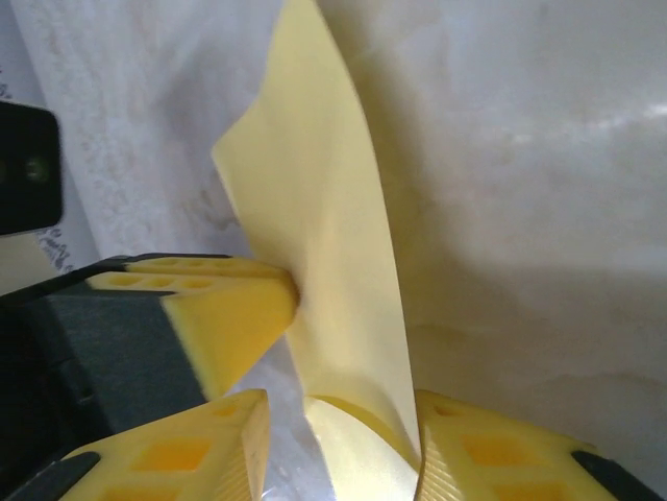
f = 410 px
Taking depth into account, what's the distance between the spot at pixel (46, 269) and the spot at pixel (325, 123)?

Around 12.7 cm.

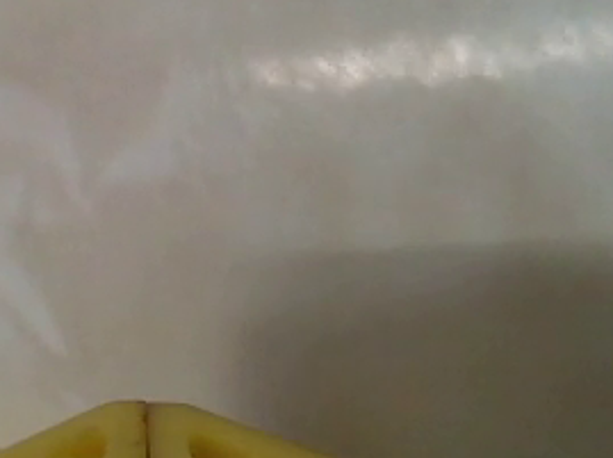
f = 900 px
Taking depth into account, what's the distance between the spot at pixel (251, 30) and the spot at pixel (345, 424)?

Around 4.1 cm.

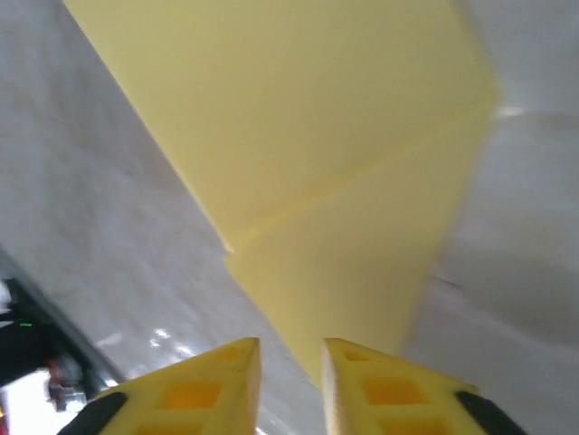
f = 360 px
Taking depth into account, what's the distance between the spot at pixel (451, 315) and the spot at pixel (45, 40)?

Around 28.7 cm.

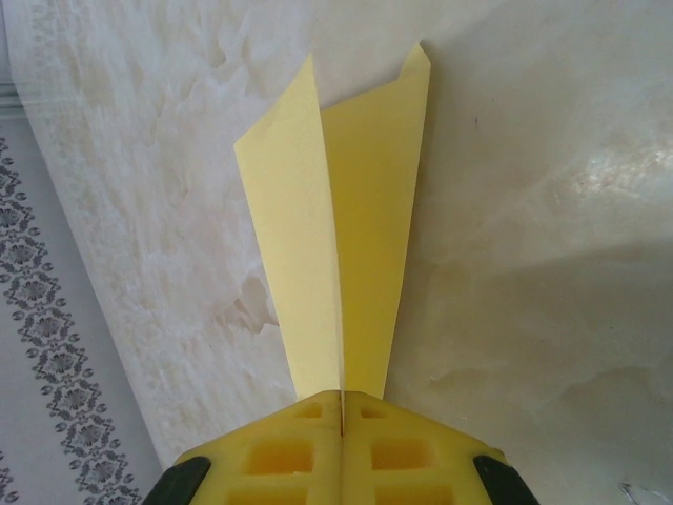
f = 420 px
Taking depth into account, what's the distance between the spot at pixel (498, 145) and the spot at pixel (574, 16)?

Around 2.5 cm.

